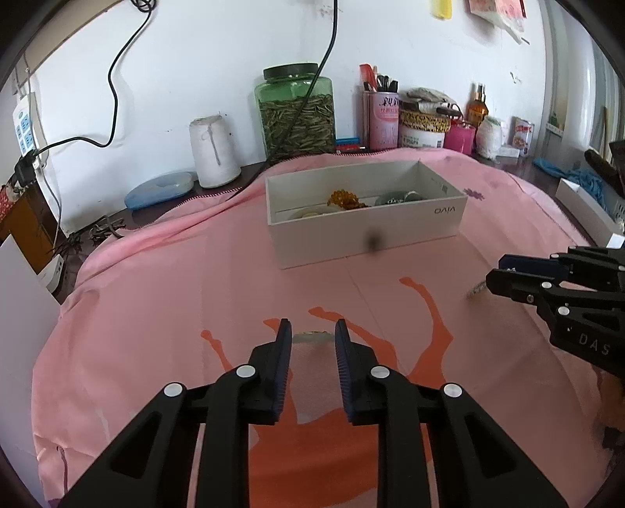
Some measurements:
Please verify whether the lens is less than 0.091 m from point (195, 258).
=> no
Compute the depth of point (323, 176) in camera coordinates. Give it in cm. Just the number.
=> 24.9
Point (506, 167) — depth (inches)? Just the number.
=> 14.8
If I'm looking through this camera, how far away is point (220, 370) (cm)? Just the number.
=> 14.2
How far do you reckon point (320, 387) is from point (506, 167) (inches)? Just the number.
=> 22.8
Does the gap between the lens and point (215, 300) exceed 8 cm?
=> yes
